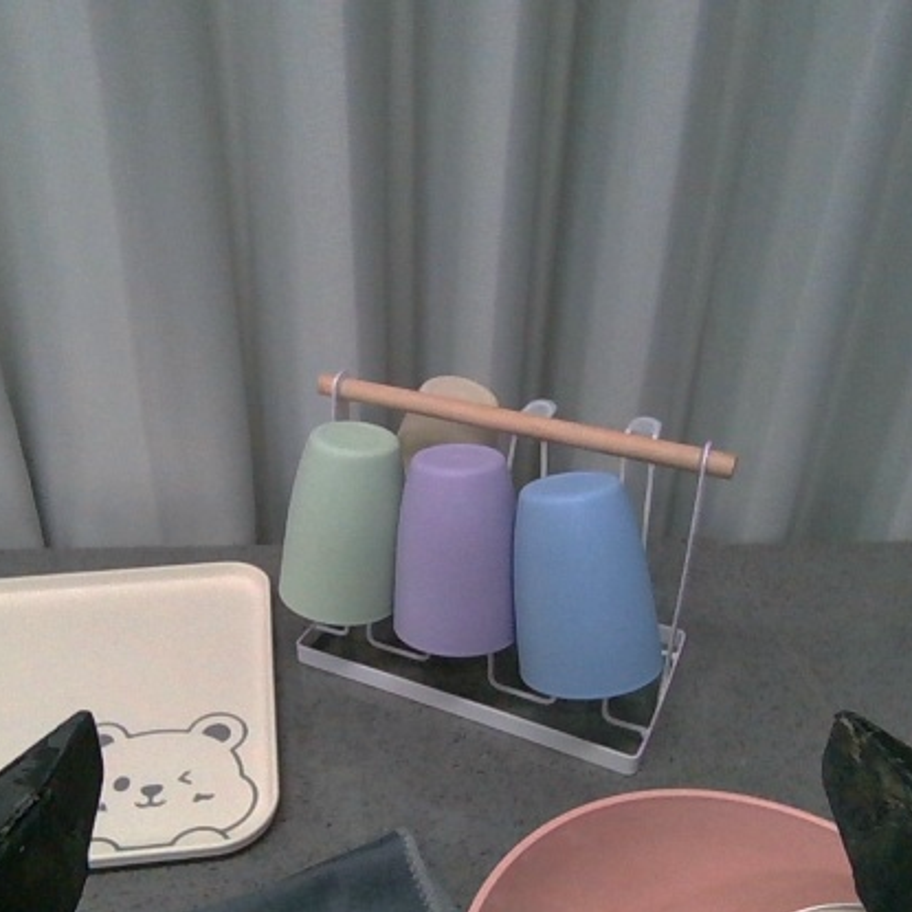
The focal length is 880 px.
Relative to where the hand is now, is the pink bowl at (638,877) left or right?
Easy: right.
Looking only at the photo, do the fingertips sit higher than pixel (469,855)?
Yes.
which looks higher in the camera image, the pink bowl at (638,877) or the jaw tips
In the camera image, the jaw tips appear higher than the pink bowl at (638,877).
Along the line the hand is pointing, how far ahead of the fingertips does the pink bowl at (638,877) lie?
The pink bowl at (638,877): 16.3 cm.
